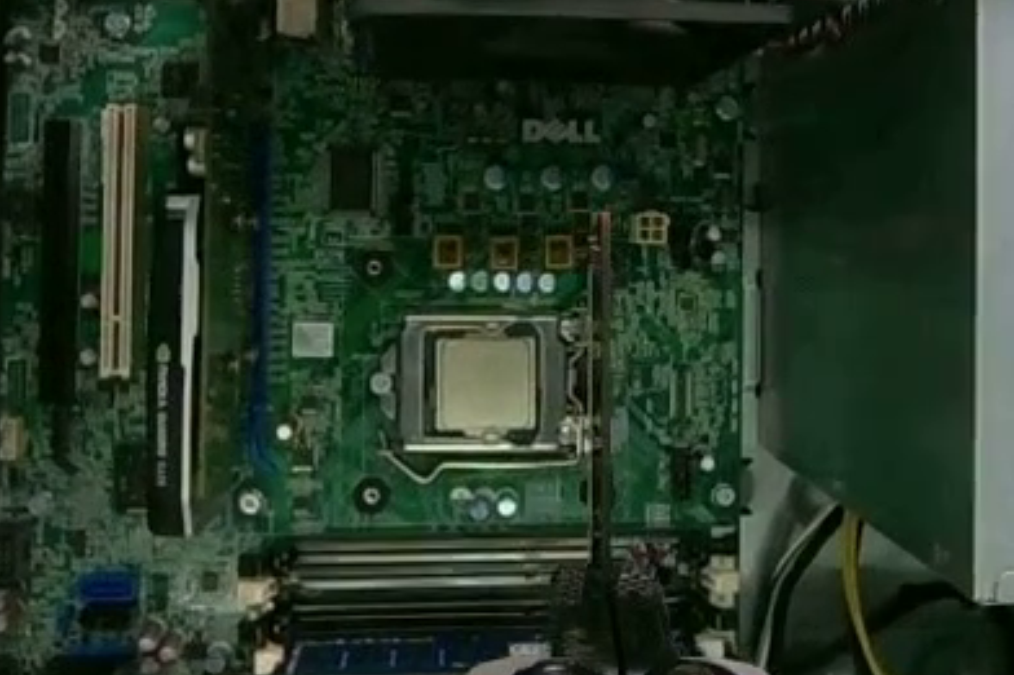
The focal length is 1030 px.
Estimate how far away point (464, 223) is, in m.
0.34
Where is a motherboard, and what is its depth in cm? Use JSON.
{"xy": [296, 309], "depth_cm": 33.9}
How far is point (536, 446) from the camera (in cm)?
34.1
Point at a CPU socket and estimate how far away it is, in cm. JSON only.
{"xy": [479, 378], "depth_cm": 33.9}
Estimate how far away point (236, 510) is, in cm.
33.5
